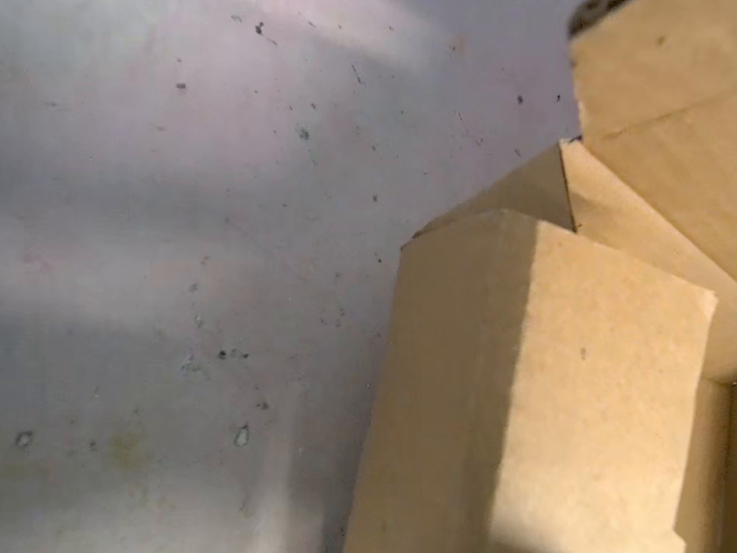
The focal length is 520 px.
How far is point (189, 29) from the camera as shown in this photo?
0.487ft

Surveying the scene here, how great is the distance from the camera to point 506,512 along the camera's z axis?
0.083 m

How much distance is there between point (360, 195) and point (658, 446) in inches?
4.30

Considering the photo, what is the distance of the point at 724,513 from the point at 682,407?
10.00 inches

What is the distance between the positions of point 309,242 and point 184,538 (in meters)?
0.077

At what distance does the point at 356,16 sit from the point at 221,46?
4.4cm

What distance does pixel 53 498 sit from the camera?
125 mm

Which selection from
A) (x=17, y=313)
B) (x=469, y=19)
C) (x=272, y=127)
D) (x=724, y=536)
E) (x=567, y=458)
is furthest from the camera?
(x=724, y=536)

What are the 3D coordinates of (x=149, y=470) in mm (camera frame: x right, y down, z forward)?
(-50, 43, 134)

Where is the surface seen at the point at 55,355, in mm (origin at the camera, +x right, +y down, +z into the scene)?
(-65, 17, 128)

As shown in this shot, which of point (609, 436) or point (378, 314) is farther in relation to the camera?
point (378, 314)

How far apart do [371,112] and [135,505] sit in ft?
0.391

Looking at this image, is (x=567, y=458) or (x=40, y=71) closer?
(x=567, y=458)

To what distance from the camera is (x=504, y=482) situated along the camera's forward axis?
0.084 meters

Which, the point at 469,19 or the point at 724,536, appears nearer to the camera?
the point at 469,19

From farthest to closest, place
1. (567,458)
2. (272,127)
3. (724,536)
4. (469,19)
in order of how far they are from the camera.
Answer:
(724,536) > (469,19) > (272,127) > (567,458)

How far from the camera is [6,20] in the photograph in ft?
0.429

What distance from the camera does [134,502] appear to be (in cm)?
13.1

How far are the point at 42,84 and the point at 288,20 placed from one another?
0.204 ft

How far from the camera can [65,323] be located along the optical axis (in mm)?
129

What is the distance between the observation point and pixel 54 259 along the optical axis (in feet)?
0.426

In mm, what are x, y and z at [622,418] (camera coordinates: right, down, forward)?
(50, 27, 94)

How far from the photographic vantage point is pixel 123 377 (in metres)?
0.133
